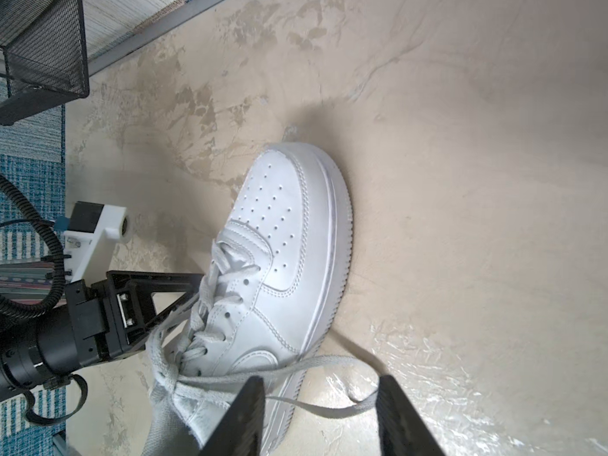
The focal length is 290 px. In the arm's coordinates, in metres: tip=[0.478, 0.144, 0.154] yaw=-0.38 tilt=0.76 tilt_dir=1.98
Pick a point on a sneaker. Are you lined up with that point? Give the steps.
Sneaker: pixel (262, 311)
Going straight down, the gripper lands at: (424, 312)
Error right in the picture ≈ -0.097 m
Error up in the picture ≈ -0.001 m
Picture right, in the arm's axes = (cos(yaw), sin(yaw)) = (cos(-0.38), sin(-0.38)) = (0.929, -0.371)
Picture up, in the arm's axes = (-sin(yaw), cos(yaw)) = (0.371, 0.929)
Move = error right × picture right + error up × picture up = -0.097 × (0.929, -0.371) + (-0.001) × (0.371, 0.929) = (-0.090, 0.035) m
New position = tip + move = (0.478, 0.144) + (-0.090, 0.035) = (0.388, 0.179) m
Length of the move = √((-0.090)² + 0.035²) = 0.097 m
Lined up (within 0.02 m)? 0.097 ≥ 0.02, so no
